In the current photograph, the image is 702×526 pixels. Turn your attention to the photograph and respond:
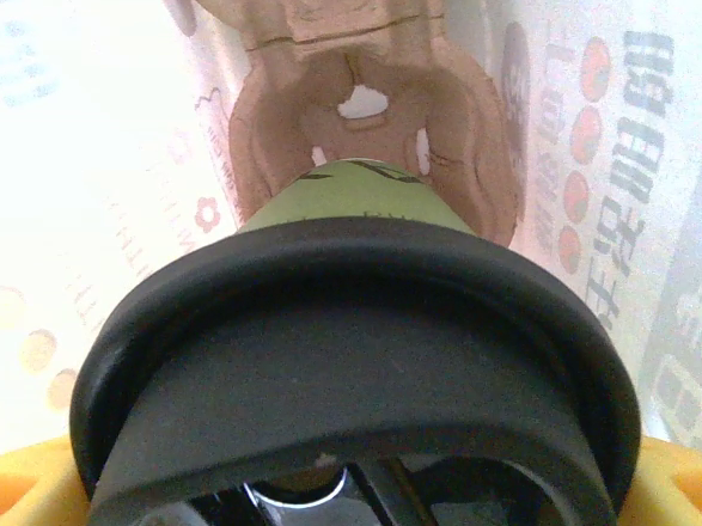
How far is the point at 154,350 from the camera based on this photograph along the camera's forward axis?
6.7cm

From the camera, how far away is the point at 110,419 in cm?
7.0

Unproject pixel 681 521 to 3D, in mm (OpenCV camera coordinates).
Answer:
(44, 34, 61)

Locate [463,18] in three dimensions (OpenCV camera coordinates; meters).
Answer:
(0.045, -0.099, 0.190)

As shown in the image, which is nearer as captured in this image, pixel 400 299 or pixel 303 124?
pixel 400 299

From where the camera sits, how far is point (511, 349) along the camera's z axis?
6.3cm

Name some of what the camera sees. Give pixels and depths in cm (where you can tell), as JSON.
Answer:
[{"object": "brown cup tray", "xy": [481, 146]}, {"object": "takeout coffee", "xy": [349, 199]}, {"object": "black lid", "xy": [349, 338], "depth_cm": 5.8}]

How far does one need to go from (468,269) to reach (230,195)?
0.621 ft

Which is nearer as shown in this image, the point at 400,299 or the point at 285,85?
the point at 400,299

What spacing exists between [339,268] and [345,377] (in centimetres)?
1.4

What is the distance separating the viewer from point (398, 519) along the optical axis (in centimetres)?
7.3

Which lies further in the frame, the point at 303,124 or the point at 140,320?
the point at 303,124

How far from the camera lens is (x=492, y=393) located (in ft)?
0.18

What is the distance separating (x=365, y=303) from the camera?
6.2cm

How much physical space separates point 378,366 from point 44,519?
0.173ft

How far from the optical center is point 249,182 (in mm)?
227

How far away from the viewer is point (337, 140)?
0.21 meters

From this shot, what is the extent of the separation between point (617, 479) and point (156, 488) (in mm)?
67
